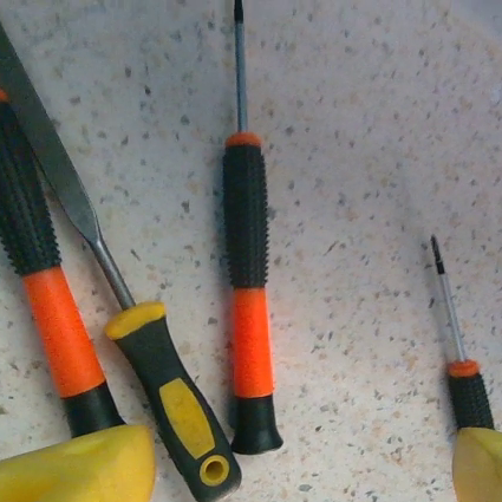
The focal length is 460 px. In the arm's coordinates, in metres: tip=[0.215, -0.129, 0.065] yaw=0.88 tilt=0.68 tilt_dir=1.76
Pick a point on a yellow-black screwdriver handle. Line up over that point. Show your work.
Yellow-black screwdriver handle: at (193, 436)
Spot straight below the gripper: (230, 403)
Gap right in the picture ≈ -0.012 m
Gap up in the picture ≈ -0.007 m
Picture right, in the arm's axes = (cos(yaw), sin(yaw)) = (cos(0.88), sin(0.88)) = (0.637, 0.771)
Picture up, in the arm's axes = (-sin(yaw), cos(yaw)) = (-0.771, 0.637)
Move = gap right × picture right + gap up × picture up = -0.012 × (0.637, 0.771) + (-0.007) × (-0.771, 0.637) = (-0.002, -0.014) m
Goal = tip + move = (0.215, -0.129) + (-0.002, -0.014) = (0.213, -0.143) m
Length of the move = √((-0.002)² + (-0.014)²) = 0.014 m
Lined up already (within 0.02 m)? 0.014 < 0.02, so yes
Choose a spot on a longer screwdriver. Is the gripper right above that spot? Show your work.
Longer screwdriver: at (1, 158)
Spot straight below the gripper: (230, 403)
Gap right in the picture ≈ -0.058 m
Gap up in the picture ≈ 0.064 m
Picture right, in the arm's axes = (cos(yaw), sin(yaw)) = (cos(0.88), sin(0.88)) = (0.637, 0.771)
Picture up, in the arm's axes = (-sin(yaw), cos(yaw)) = (-0.771, 0.637)
Move = gap right × picture right + gap up × picture up = -0.058 × (0.637, 0.771) + 0.064 × (-0.771, 0.637) = (-0.086, -0.004) m
Goal = tip + move = (0.215, -0.129) + (-0.086, -0.004) = (0.129, -0.133) m
Length of the move = √((-0.086)² + (-0.004)²) = 0.086 m
Lined up (within 0.02 m)? 0.086 ≥ 0.02, so no
